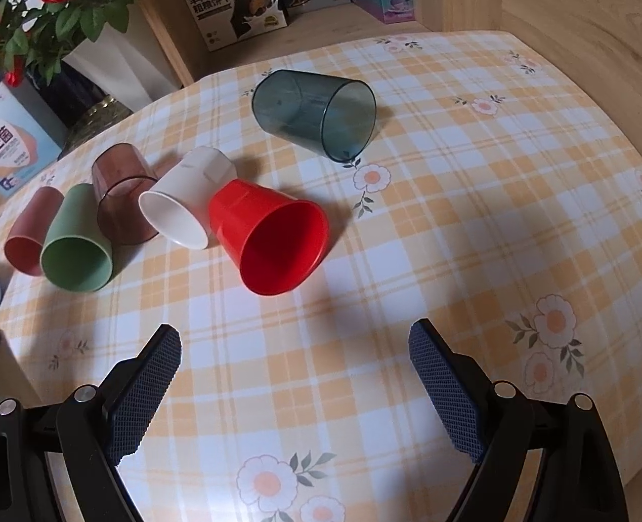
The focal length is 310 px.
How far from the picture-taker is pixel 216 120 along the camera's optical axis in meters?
0.330

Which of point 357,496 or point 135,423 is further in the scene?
point 357,496

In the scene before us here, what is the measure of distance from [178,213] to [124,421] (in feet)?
0.637

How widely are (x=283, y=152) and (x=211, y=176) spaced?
0.087 meters

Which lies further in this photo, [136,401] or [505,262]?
[505,262]

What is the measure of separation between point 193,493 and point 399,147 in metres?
0.313

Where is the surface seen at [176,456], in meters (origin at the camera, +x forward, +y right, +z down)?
(0.165, -0.094, 0.135)

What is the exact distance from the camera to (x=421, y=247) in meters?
0.208

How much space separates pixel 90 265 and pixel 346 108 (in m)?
0.273

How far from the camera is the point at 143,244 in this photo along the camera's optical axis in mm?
256

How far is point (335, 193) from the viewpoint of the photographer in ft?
0.799

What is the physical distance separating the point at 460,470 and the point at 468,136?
10.42 inches

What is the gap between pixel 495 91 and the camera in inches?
11.01

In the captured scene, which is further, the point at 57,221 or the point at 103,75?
the point at 103,75

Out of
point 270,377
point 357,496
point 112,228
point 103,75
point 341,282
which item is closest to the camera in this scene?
point 357,496

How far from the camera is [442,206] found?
220 mm

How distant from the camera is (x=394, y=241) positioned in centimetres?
21.4

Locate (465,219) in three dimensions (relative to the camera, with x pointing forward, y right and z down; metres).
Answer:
(0.212, 0.107, -0.029)

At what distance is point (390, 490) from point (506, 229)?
19.1 centimetres

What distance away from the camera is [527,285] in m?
0.180

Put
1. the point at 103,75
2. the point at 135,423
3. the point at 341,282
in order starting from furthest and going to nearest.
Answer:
the point at 103,75 > the point at 341,282 > the point at 135,423

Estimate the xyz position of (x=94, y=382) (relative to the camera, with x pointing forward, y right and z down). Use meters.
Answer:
(0.198, -0.187, 0.106)

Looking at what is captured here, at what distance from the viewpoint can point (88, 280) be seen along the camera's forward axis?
0.238m
